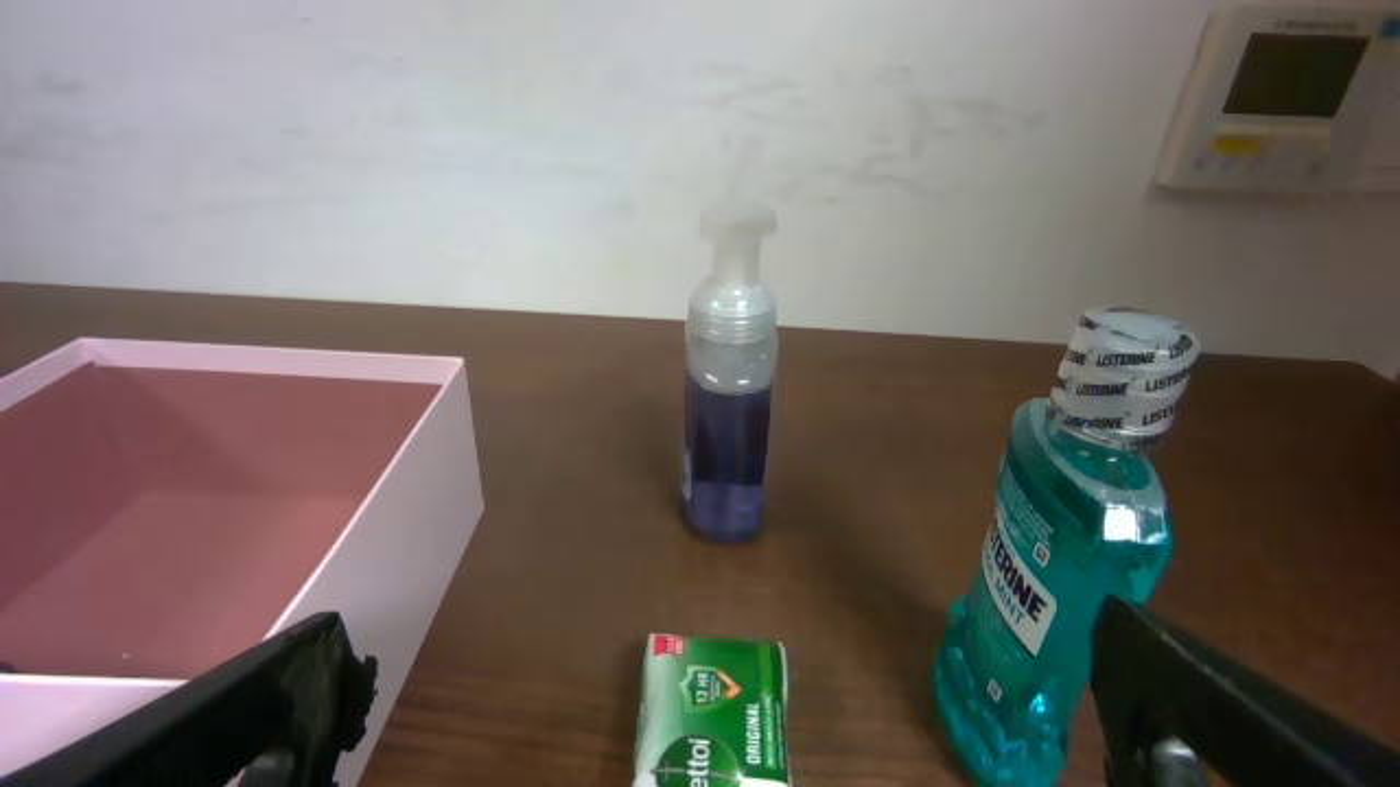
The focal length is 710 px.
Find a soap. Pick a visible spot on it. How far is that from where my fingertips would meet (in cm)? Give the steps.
Where the fingertips would meet: at (692, 651), depth ≈ 9.5 cm
Soap: at (716, 711), depth ≈ 24.7 cm
Ahead = object depth − fingertip depth = 24.7 − 9.5 = 15.2 cm
Right of the fingertips ≈ 0.8 cm
Down from the fingertips ≈ 7.7 cm
Distance = √(ahead² + right² + down²) = √(15.2² + 0.8² + 7.7²) = 17.1 cm
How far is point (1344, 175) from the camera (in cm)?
55.4
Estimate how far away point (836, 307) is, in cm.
62.4
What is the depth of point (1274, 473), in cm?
46.0
